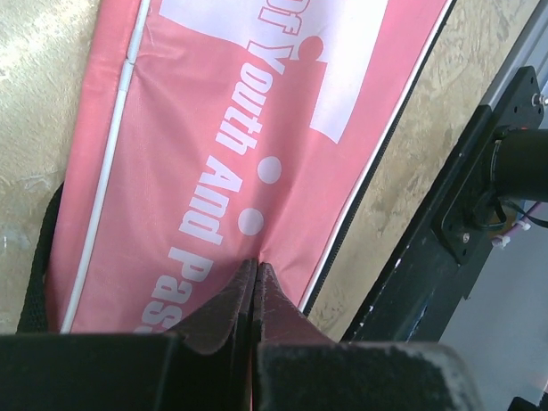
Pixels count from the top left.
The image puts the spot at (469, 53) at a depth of twenty-nine centimetres.
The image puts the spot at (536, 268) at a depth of forty-four centimetres.
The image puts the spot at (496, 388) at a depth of forty-three centimetres.
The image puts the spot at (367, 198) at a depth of twenty-four centimetres.
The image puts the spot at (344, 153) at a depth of sixteen centimetres.
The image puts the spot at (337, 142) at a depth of sixteen centimetres.
